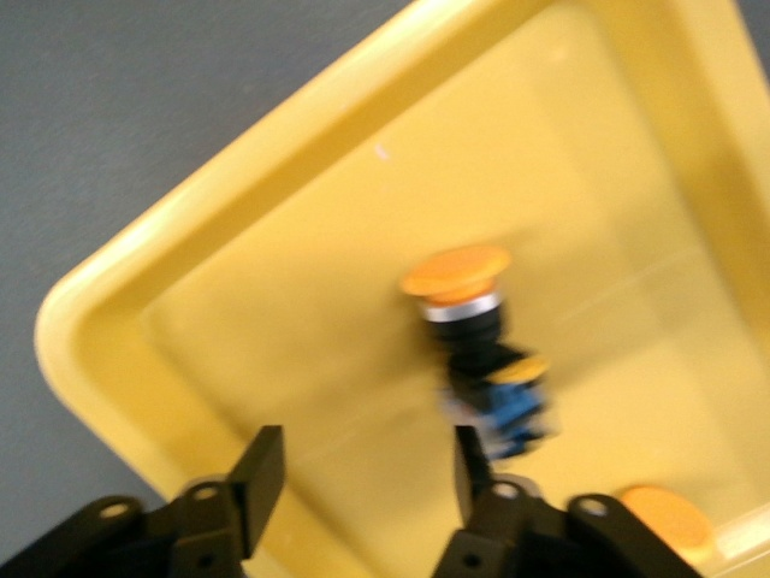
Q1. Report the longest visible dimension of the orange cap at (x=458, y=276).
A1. 4.2 cm

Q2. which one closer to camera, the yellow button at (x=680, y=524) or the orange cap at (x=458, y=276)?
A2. the orange cap

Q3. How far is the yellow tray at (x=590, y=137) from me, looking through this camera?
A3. 17.7 cm

